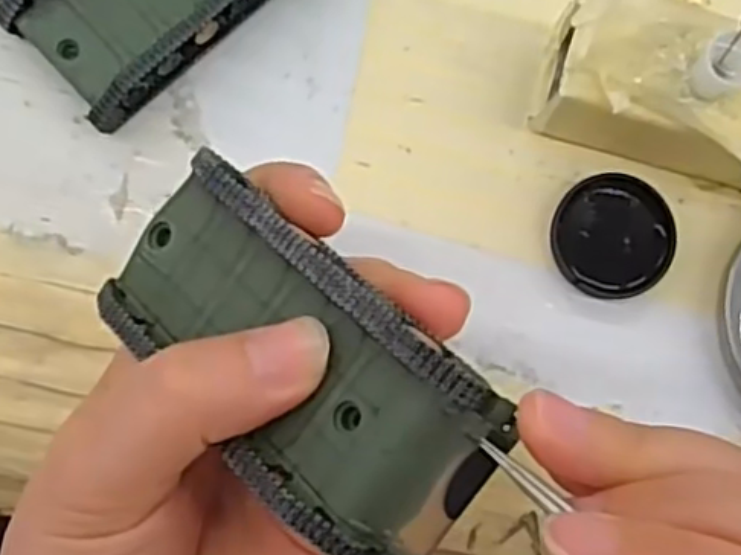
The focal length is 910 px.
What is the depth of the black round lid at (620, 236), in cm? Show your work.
Opposite edges: (548, 236), (676, 236)
Real size ≈ 3.7 cm
Size in the image = 676 - 548 = 128 px
Distance from the camera = focal length * real size / size in the image = 910 * 3.7 / 128 = 26.3 cm
